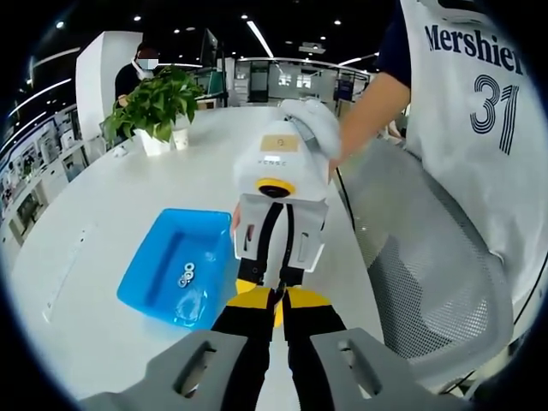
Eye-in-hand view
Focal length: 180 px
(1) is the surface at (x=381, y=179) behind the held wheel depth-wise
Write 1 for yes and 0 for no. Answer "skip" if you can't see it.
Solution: skip
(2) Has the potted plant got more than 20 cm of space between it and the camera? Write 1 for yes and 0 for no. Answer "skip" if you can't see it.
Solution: 1
